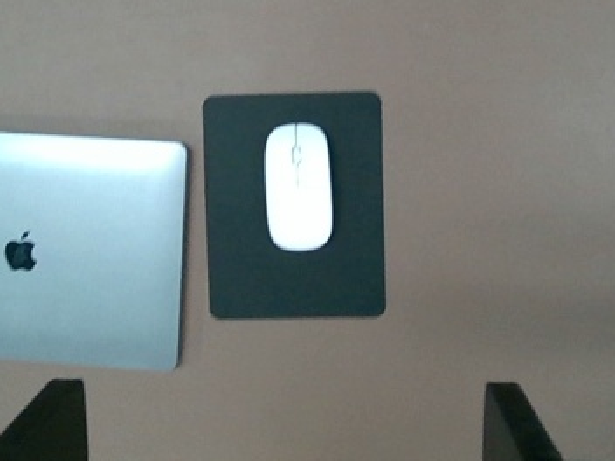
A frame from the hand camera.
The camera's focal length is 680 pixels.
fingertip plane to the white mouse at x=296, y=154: 17.4 inches
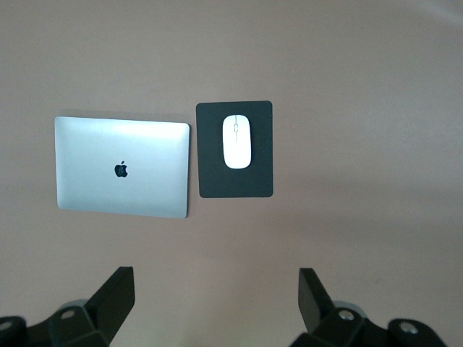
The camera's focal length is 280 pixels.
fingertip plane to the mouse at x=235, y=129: 17.0 inches
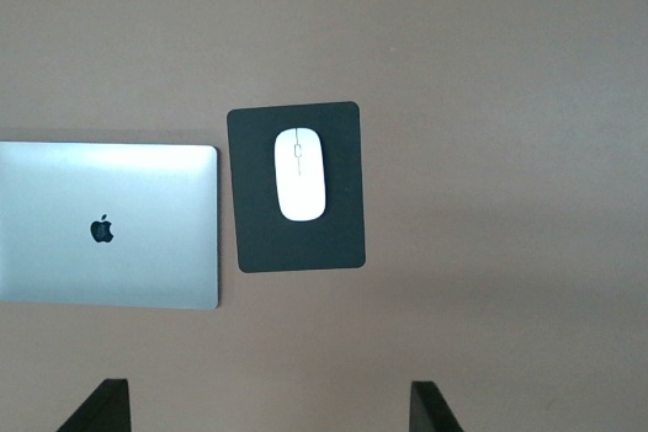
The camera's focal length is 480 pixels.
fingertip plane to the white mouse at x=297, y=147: 16.6 inches
